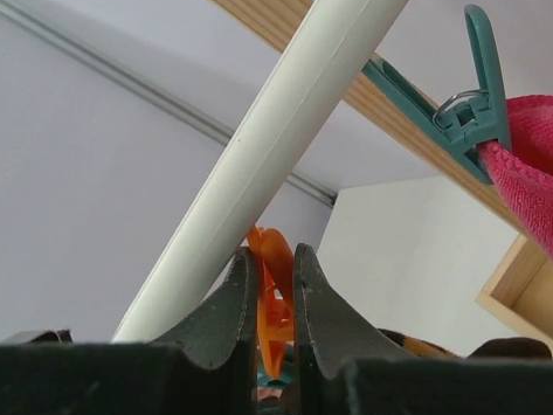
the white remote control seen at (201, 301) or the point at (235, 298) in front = no white remote control in this image
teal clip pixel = (468, 106)
